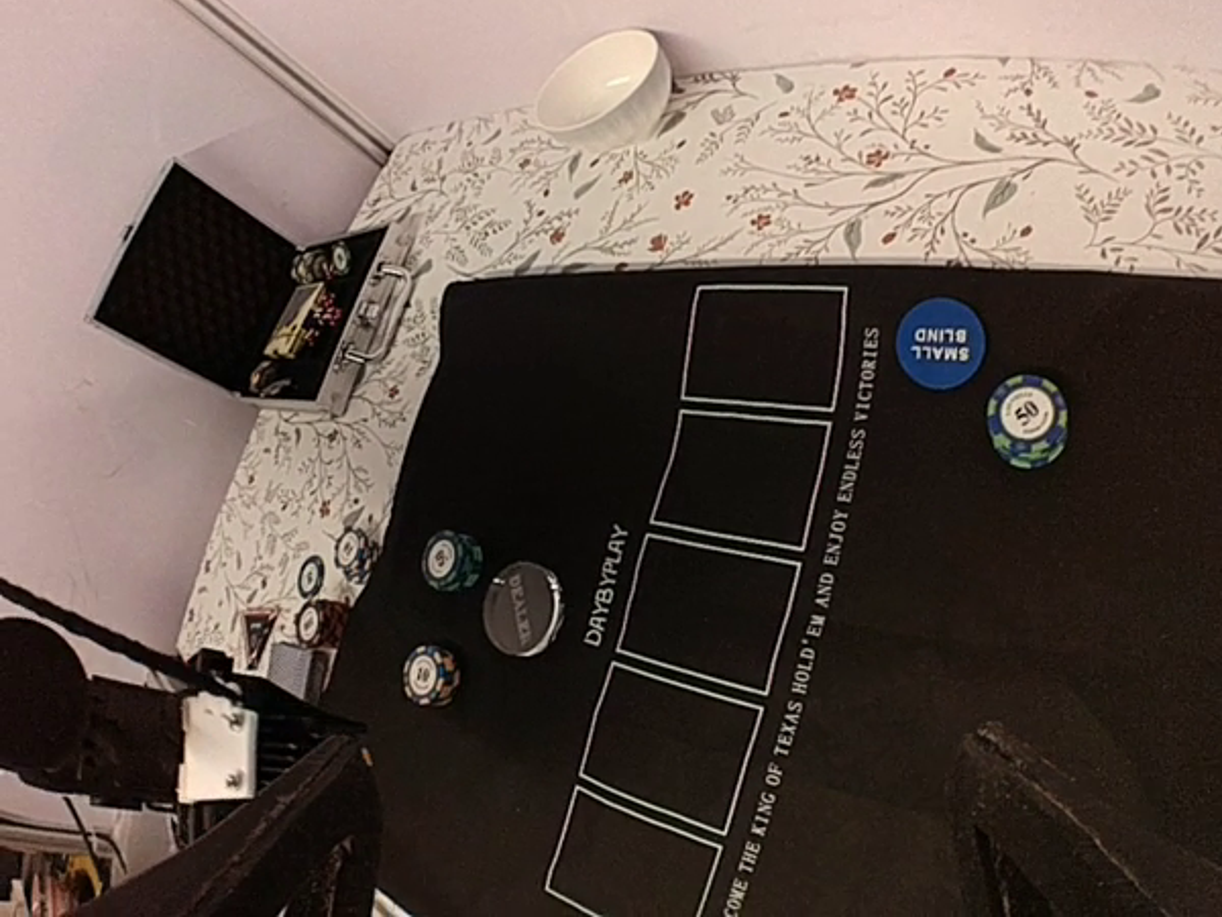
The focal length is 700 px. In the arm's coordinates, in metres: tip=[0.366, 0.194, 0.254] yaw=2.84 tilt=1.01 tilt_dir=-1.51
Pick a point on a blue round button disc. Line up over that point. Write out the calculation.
Blue round button disc: pixel (939, 337)
Where the gripper would land: (922, 742)
Gap right in the picture: about 0.042 m
Gap up in the picture: about 0.197 m
Picture right, in the arm's axes = (cos(yaw), sin(yaw)) = (cos(2.84), sin(2.84)) = (-0.955, 0.297)
Picture up, in the arm's axes = (-sin(yaw), cos(yaw)) = (-0.297, -0.955)
Move = gap right * picture right + gap up * picture up = 0.042 * (-0.955, 0.297) + 0.197 * (-0.297, -0.955) = (-0.099, -0.176) m
Target = tip + move = (0.366, 0.194) + (-0.099, -0.176) = (0.267, 0.018) m
Distance to move = sqrt((-0.099)^2 + (-0.176)^2) = 0.202 m
Lined up already (within 0.02 m)? 0.202 >= 0.02, so no
